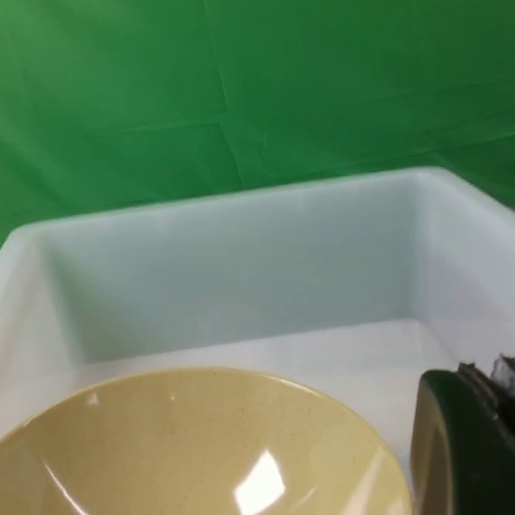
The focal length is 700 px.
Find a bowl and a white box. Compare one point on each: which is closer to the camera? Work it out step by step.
Bowl: at (194, 442), depth ≈ 44.1 cm
White box: at (353, 282), depth ≈ 67.3 cm
Compare the depths: 44.1 < 67.3
Closer: bowl
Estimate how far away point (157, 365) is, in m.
0.666
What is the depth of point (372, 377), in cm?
60.6
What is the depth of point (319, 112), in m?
0.665
